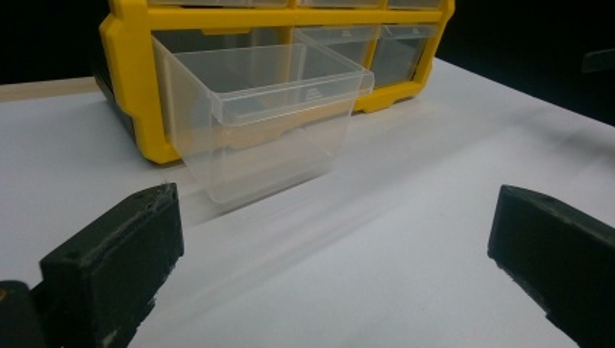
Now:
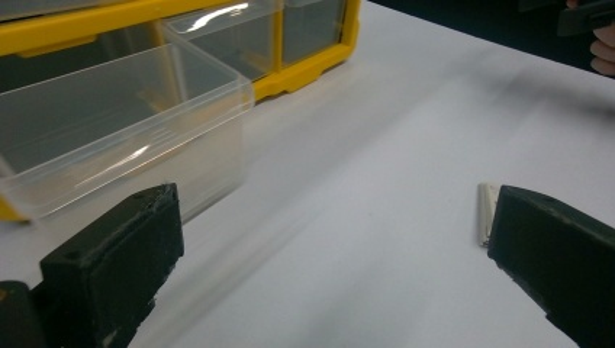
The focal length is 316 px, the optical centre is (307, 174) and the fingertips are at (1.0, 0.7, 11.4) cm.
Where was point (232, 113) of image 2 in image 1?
[349, 96]
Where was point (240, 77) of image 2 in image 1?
[363, 69]
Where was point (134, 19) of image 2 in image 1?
[277, 22]
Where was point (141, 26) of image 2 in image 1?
[279, 29]
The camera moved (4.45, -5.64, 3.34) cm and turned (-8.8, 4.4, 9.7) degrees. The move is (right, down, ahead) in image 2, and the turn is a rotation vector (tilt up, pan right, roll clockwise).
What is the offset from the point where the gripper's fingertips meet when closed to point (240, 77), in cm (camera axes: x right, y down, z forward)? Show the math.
Same point in image 1: (363, 69)
Lens distortion: small
Without the rotation = (363, 69) rotated by (8.8, -4.4, -9.7) degrees = (318, 7)
Shift in x = 318 - 240 = 78 px
Pixels from centre = 318 - 307 = 11 px
Depth = (focal length * move right - pixels from centre * move ahead) / shift = (316 * 4.45 - 11 * 3.34) / 78 = (1406.2 - 36.74) / 78 = 1369.46 / 78 = 17.6 cm
Right of the camera = (x - centre x) * depth / focal length = (240 - 307) * 17.6 / 316 = -3.7 cm
Down from the camera = (y - centre y) * depth / focal length = (77 - 174) * 17.6 / 316 = -5.4 cm
Offset = (right, down, depth) - fingertips = (-3.7, -5.4, 17.6) - (1.0, 0.7, 11.4) = (-4.7, -6.1, 6.2) cm
Would closing now pinch that exact spot? no
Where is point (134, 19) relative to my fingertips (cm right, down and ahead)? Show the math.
Same point in image 1: (277, 22)
Lens distortion: small
Without the rotation = (277, 22) rotated by (8.8, -4.4, -9.7) degrees = (216, -35)
Shift in x = 216 - 134 = 82 px
Pixels from centre = 216 - 307 = -91 px
Depth = (focal length * move right - pixels from centre * move ahead) / shift = (316 * 4.45 - (-91) * 3.34) / 82 = (1406.2 - (-303.94)) / 82 = 1710.14 / 82 = 20.9 cm
Right of the camera ~ -11.6 cm
Down from the camera ~ -10.4 cm
Offset = (right, down, depth) - fingertips = (-11.6, -10.4, 20.9) - (1.0, 0.7, 11.4) = (-12.6, -11.1, 9.5) cm
Would closing now pinch that exact spot? no
